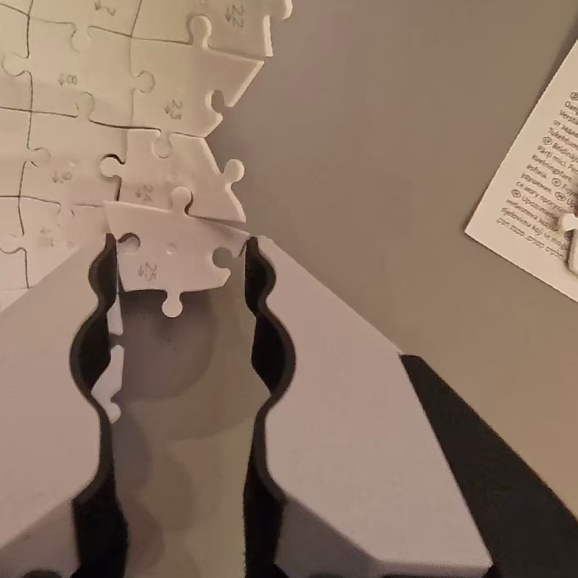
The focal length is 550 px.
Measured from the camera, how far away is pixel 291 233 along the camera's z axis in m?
0.171

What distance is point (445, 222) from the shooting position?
183mm

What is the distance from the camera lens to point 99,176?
14.3 cm

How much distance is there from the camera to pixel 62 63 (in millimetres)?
128

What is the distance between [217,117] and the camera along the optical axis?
0.465 feet

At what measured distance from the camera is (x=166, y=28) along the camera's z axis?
128 millimetres

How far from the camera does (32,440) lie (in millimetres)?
71
